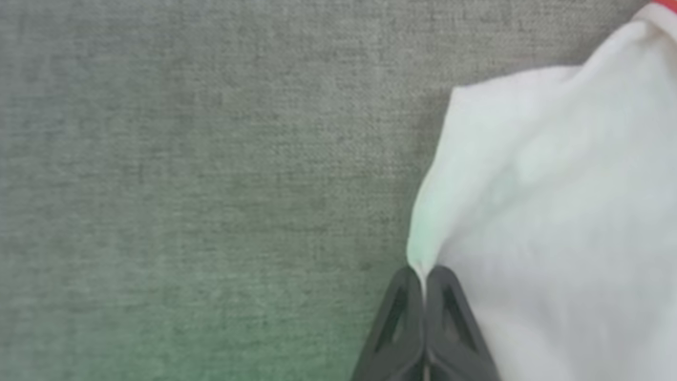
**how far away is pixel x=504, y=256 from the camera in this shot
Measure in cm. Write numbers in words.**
nine centimetres

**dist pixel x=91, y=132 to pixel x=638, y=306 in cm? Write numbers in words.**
twelve centimetres

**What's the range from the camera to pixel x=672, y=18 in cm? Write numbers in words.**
nine centimetres

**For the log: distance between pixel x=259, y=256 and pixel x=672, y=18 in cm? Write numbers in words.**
ten centimetres

